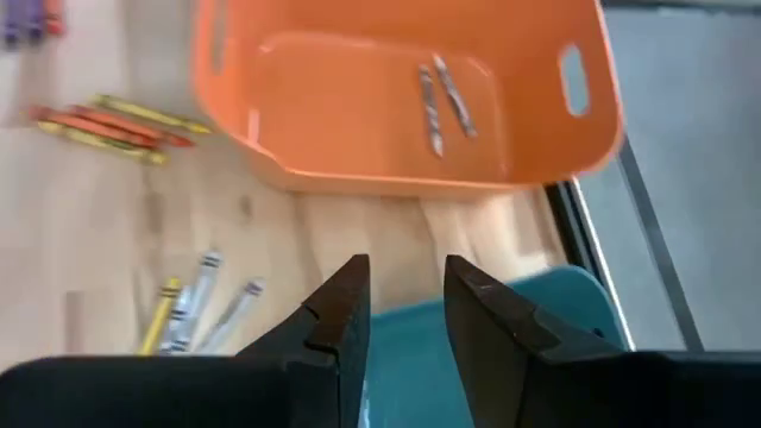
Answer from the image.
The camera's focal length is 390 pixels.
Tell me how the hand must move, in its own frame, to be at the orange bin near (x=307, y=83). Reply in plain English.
In the end effector's own frame, reaching the orange bin near (x=307, y=83) takes a move of 7.5 centimetres to the left, 4.1 centimetres up and 26.7 centimetres forward.

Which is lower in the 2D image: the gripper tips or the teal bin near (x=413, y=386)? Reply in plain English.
The teal bin near (x=413, y=386) is lower in the 2D image.

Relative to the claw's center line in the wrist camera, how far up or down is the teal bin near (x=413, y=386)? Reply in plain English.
The vertical component of the teal bin near (x=413, y=386)'s offset from the gripper axis, in the wrist image, is 17.6 centimetres down.

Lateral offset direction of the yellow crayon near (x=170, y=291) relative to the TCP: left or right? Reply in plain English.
To center on the yellow crayon near (x=170, y=291), the arm must translate left.

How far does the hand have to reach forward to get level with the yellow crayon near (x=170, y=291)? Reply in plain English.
Along the gripper's pointing direction, the yellow crayon near (x=170, y=291) lies ahead of the fingertips by 14.1 centimetres.

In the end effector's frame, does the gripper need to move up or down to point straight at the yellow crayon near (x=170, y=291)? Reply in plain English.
To aim directly at the yellow crayon near (x=170, y=291), the end effector must shift, in its own frame, down.

